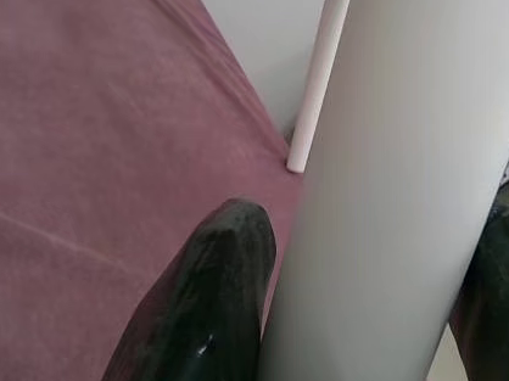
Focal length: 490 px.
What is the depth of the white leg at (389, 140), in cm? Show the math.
Actual span ≈ 2.7 cm
Opposite edges: (322, 115), (498, 181)
Span in pixels = √((498 - 322)² + (181 - 115)²) = 188 px
Distance from the camera = focal length · actual span / span in pixels = 490 · 2.7 / 188 = 7.0 cm
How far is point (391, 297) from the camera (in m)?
0.070
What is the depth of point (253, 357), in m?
0.076
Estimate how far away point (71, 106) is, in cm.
41.5
